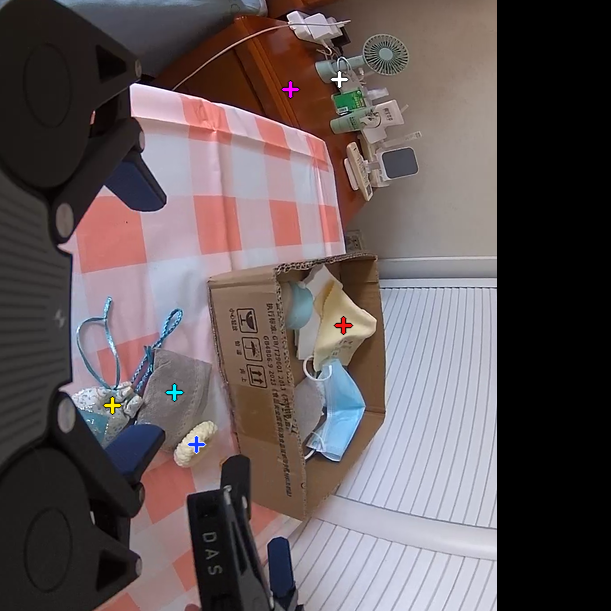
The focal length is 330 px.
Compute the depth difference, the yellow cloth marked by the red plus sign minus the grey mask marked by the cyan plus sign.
around 0.159 m
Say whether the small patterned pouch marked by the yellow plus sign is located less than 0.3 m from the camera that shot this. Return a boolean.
true
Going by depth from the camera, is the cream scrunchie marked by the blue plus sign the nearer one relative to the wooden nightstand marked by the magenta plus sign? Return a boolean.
true
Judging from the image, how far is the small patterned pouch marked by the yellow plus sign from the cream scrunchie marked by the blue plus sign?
around 0.082 m
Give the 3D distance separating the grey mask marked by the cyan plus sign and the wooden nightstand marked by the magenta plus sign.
around 0.550 m
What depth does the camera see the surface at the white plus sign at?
around 0.636 m
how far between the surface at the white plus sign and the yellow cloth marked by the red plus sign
around 0.618 m
